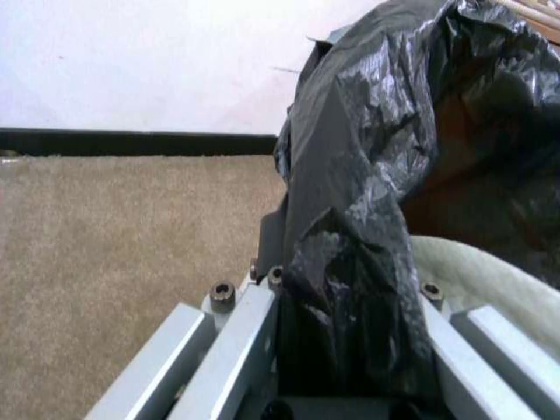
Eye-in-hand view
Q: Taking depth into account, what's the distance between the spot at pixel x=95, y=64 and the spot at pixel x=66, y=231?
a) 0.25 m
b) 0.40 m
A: a)
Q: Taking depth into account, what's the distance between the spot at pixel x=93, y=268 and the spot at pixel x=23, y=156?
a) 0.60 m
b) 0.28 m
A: b)
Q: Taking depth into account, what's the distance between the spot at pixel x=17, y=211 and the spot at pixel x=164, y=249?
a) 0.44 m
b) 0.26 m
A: b)
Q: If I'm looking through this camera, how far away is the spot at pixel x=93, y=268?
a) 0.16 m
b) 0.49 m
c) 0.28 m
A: b)
